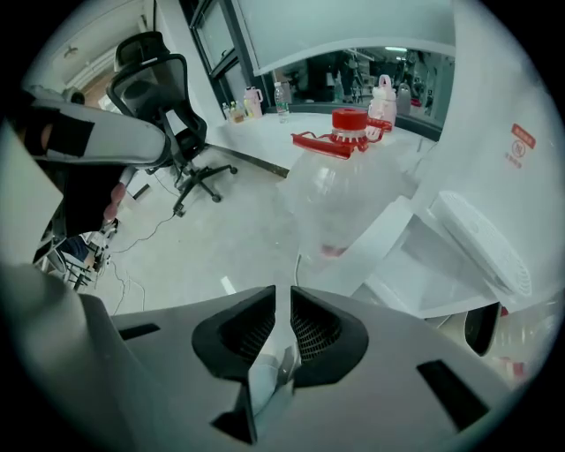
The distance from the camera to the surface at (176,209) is 951 mm.
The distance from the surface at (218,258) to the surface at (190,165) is 888 mm.
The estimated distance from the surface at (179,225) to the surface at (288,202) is 1056 mm.
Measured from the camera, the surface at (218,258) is 667 mm away.
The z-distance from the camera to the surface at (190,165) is 973 mm.
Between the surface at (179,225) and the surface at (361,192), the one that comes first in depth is the surface at (361,192).
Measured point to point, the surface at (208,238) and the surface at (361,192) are 834 mm apart.
